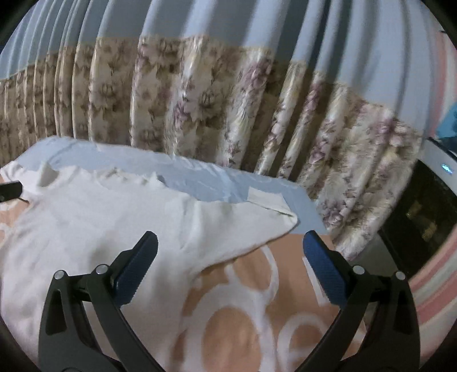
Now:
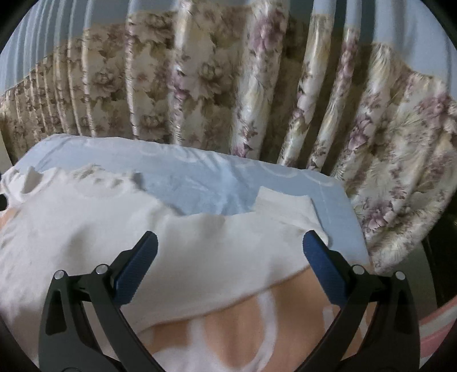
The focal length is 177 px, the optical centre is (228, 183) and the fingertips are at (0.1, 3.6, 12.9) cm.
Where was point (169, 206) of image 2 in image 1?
[194, 198]
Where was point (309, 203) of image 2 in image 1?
[282, 198]
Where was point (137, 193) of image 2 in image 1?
[166, 189]
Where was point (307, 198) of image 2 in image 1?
[281, 195]
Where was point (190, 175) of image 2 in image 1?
[199, 179]
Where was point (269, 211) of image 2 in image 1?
[258, 201]
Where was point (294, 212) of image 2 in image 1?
[273, 202]
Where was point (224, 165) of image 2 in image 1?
[221, 173]
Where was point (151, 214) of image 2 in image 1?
[183, 203]
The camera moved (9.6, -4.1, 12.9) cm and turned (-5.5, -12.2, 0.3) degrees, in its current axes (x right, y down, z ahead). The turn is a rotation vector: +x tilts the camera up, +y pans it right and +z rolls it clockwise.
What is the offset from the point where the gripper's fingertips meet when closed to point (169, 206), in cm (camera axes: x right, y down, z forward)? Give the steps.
Same point in image 1: (194, 198)
Lens distortion: small
Without the rotation = (194, 198) rotated by (5.5, 12.2, -0.3) degrees = (232, 181)
Parallax in x = 232 - 169 = 63 px
Pixels from centre = 232 - 228 = 4 px
Depth = (focal length * move right - pixels from centre * move ahead) / parallax = (177 * 9.6 - 4 * 12.9) / 63 = (1699.2 - 51.6) / 63 = 1647.6 / 63 = 26.2 cm
Right of the camera: about -9.1 cm
Down from the camera: about 3.6 cm
Offset = (right, down, depth) - fingertips = (-9.1, 3.6, 26.2) - (0.1, 3.6, 12.9) = (-9.2, 0.0, 13.3) cm
Between the fingers? no
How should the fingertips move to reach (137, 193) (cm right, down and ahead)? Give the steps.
Same point in image 1: (166, 189)
Lens distortion: too large to triangulate
Estimated depth: about 26.4 cm
Right of the camera: about -14.9 cm
Down from the camera: about 1.7 cm
Offset = (right, down, depth) - fingertips = (-14.9, 1.7, 26.4) - (0.1, 3.6, 12.9) = (-15.0, -1.9, 13.5) cm
Between the fingers? no
